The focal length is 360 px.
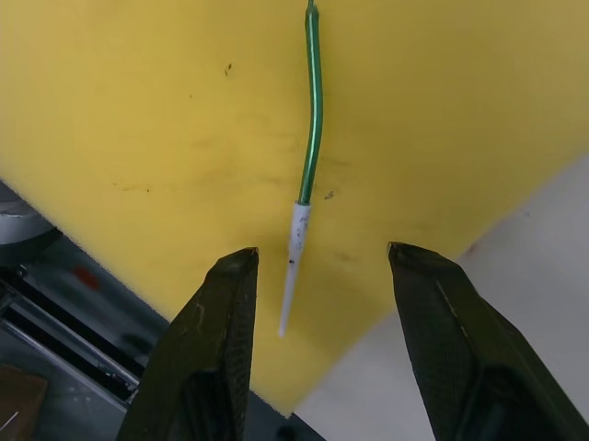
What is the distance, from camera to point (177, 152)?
0.339 feet

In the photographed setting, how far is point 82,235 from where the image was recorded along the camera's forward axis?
0.374 ft

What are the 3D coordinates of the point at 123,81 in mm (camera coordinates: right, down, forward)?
(-47, -37, 98)

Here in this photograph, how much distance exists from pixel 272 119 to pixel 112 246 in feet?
0.22

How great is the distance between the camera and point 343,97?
0.09m

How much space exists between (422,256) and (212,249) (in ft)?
0.21

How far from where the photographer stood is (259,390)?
0.13m

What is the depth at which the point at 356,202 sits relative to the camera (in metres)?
0.10

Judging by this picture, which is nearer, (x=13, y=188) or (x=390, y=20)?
(x=390, y=20)

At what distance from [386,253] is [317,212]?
0.97 inches

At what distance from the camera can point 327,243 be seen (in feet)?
0.36

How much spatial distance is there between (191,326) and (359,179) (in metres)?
0.06

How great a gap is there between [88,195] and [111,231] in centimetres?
1.3

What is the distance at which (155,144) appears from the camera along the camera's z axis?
10.3 cm

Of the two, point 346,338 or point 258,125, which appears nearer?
point 258,125

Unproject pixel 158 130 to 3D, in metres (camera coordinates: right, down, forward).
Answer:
(-0.039, -0.025, 0.102)

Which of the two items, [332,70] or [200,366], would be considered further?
[332,70]

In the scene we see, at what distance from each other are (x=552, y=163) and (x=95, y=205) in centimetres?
13.4

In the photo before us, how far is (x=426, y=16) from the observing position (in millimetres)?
87

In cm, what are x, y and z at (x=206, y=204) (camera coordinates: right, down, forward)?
(-2.7, -0.4, 10.8)

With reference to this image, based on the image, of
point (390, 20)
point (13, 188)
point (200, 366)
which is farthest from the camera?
point (13, 188)

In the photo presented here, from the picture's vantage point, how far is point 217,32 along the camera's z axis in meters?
0.09

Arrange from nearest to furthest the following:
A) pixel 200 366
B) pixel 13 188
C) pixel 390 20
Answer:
pixel 200 366 < pixel 390 20 < pixel 13 188
